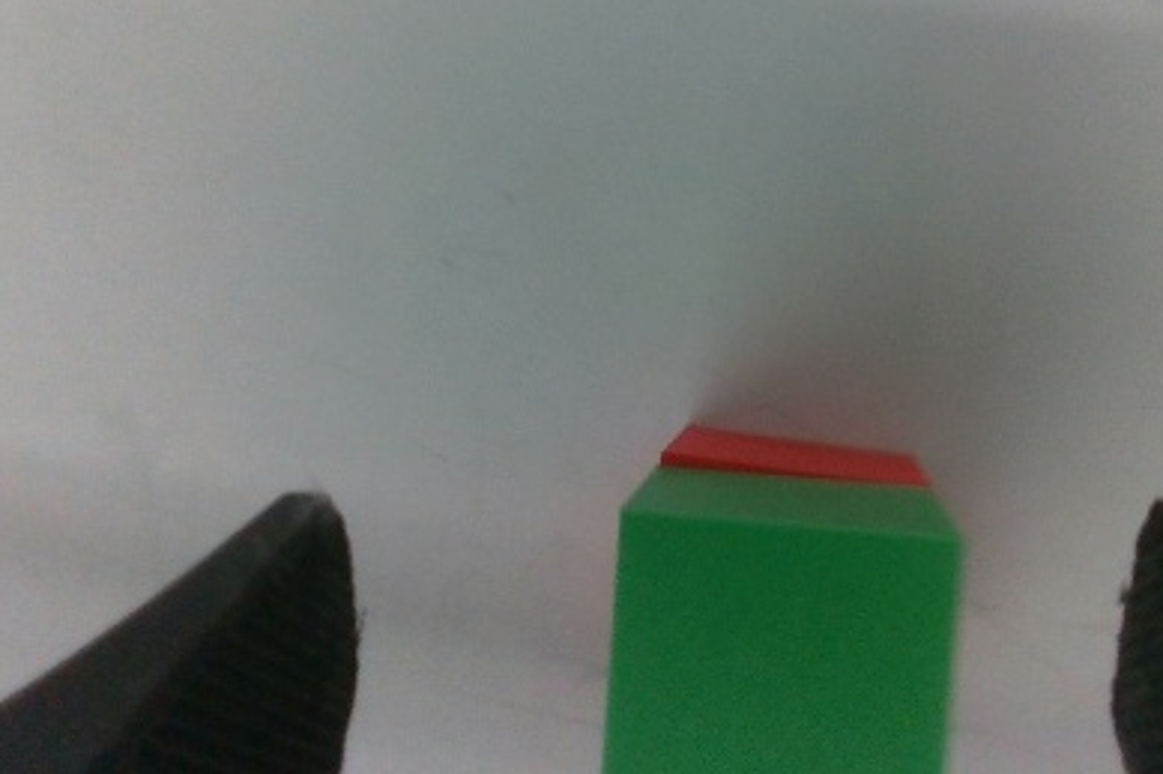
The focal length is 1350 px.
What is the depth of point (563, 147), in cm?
30.8
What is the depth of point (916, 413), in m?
0.299
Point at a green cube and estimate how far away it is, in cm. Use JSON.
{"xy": [787, 575], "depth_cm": 20.4}
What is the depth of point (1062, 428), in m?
0.295
